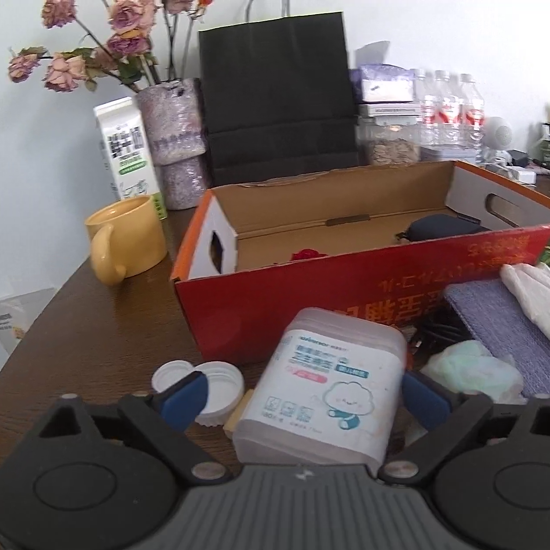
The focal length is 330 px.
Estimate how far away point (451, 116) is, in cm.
56.0
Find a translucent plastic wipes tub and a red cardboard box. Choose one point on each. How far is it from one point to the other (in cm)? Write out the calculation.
Translucent plastic wipes tub: pixel (324, 387), depth ~ 13.4 cm
Red cardboard box: pixel (273, 303), depth ~ 18.6 cm
Gap across the image ~ 4.3 cm
Depth gap = 18.6 - 13.4 = 5.2 cm
Distance = sqrt(gap across the image**2 + depth gap**2) = sqrt(4.3**2 + 5.2**2) = 6.7 cm
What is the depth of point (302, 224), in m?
0.398
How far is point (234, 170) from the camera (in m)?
0.537
